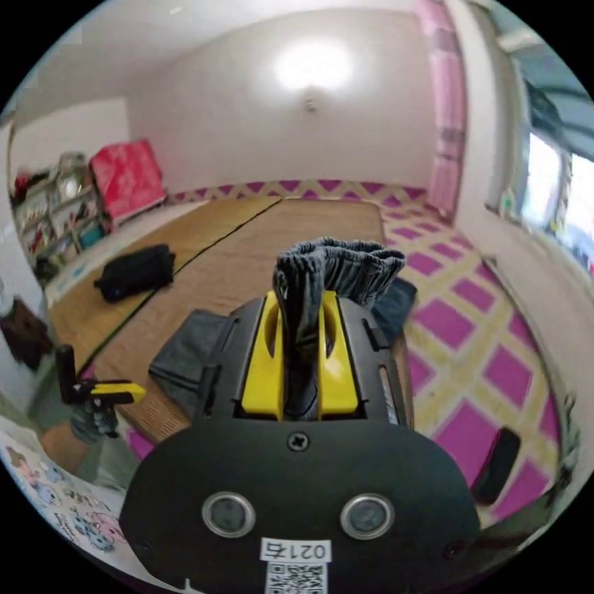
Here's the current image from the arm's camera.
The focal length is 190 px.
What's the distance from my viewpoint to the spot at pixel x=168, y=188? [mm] 2224
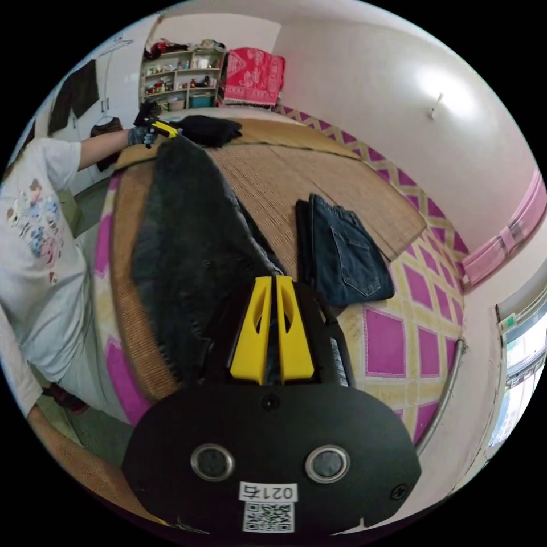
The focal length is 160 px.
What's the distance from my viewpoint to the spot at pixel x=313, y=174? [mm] 719
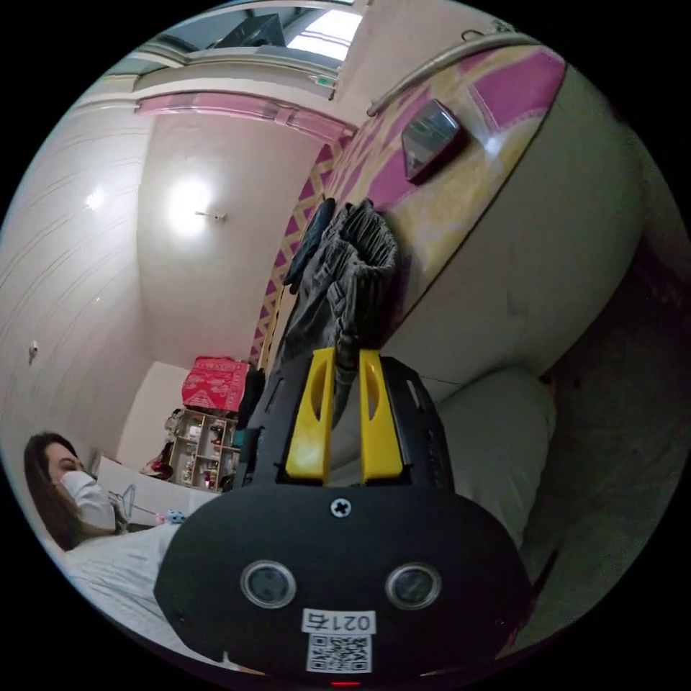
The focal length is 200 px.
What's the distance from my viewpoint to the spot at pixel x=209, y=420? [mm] 2803
